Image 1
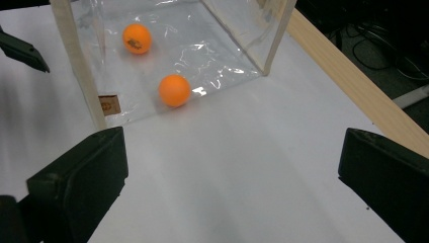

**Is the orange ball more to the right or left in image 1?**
Left.

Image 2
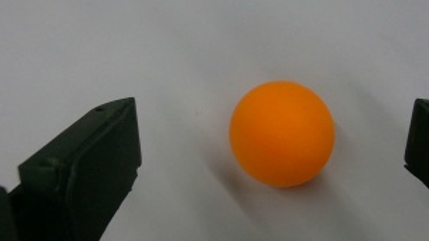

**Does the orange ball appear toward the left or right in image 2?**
Right.

